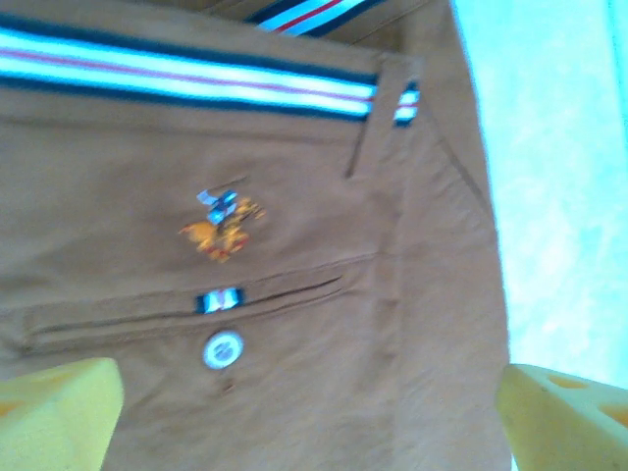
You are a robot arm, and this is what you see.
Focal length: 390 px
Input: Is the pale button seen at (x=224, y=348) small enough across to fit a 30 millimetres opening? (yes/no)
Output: Yes
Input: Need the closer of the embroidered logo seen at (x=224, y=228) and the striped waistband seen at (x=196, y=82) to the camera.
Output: Looks like the striped waistband.
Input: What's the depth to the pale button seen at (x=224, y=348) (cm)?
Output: Roughly 15.8 centimetres from the viewpoint.
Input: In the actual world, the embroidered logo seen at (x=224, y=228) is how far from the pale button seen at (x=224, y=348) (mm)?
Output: roughly 50 millimetres
